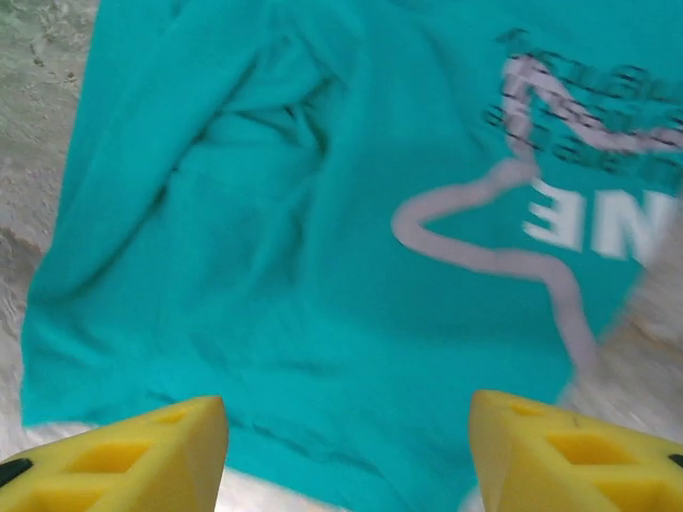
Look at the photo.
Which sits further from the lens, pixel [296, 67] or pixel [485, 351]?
pixel [296, 67]
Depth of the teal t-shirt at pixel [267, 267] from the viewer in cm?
21.9
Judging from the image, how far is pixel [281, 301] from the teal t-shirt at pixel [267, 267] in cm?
2.0
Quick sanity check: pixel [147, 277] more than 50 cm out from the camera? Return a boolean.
False
